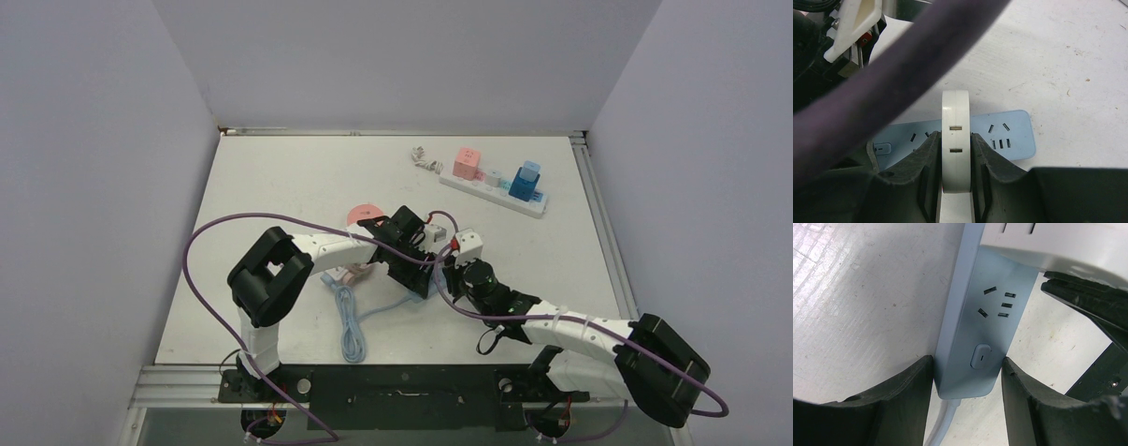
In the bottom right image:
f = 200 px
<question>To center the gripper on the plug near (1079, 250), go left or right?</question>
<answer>I'm going with right.</answer>
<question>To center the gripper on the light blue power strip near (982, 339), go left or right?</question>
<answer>I'm going with right.</answer>
